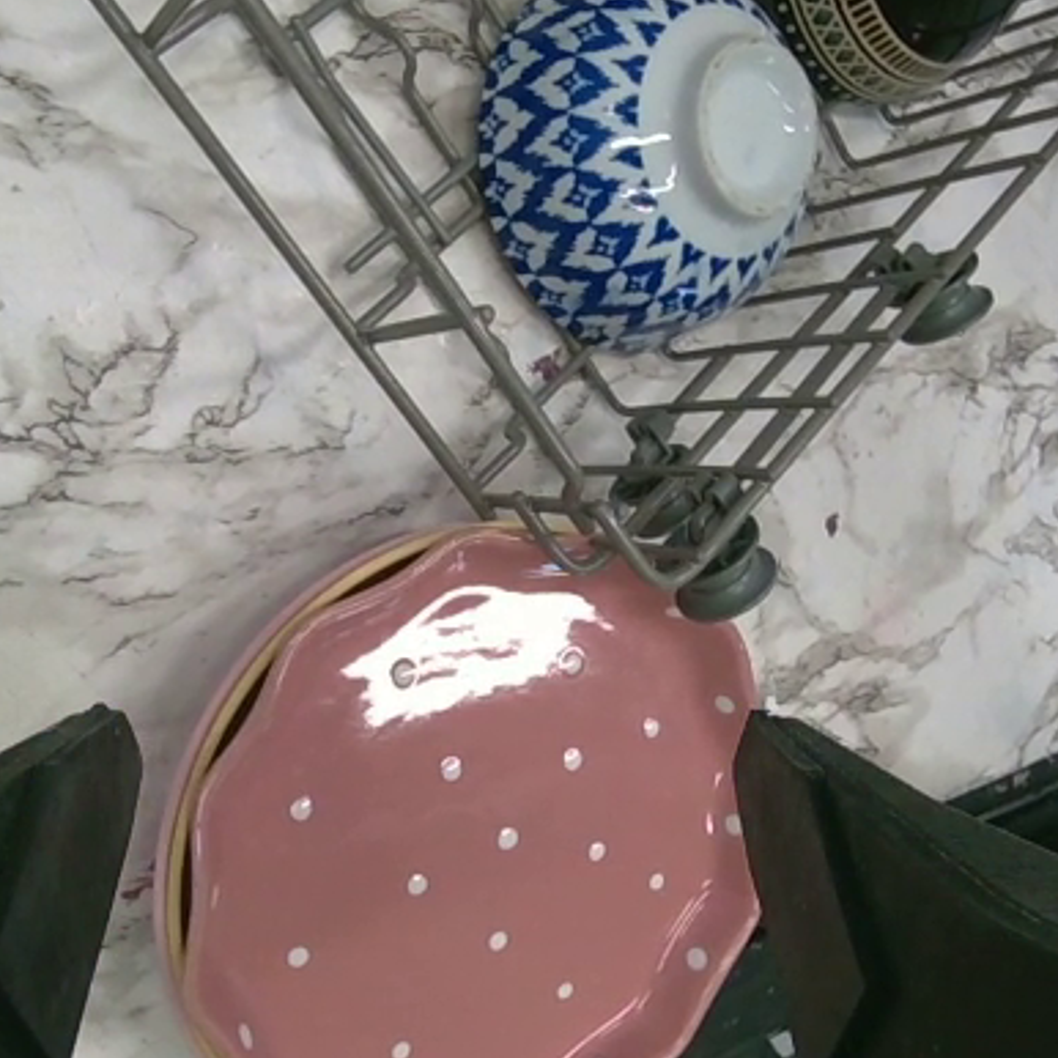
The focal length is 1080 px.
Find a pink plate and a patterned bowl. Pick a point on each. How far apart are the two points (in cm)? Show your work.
Pink plate: pixel (478, 908), depth ≈ 32.5 cm
Patterned bowl: pixel (648, 105), depth ≈ 29.2 cm
Difference in the image plane ≈ 23.3 cm
Depth difference = 32.5 − 29.2 = 3.3 cm
Straight-line distance = √(difference in the image plane² + depth difference²) = √(23.3² + 3.3²) = 23.5 cm
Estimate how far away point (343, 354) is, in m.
0.314
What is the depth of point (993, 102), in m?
0.455
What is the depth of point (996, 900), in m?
0.082
